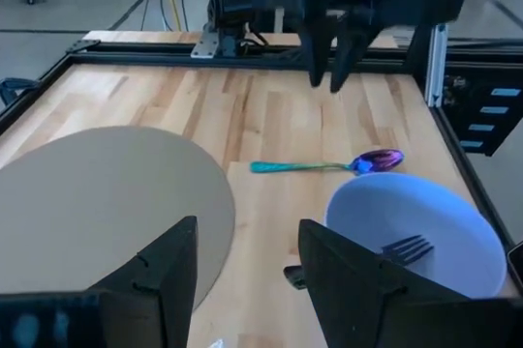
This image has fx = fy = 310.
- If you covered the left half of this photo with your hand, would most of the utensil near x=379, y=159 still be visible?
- Yes
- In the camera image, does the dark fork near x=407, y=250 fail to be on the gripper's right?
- No
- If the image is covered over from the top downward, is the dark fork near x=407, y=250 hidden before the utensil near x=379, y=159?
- No
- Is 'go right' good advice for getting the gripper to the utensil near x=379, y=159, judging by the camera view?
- Yes
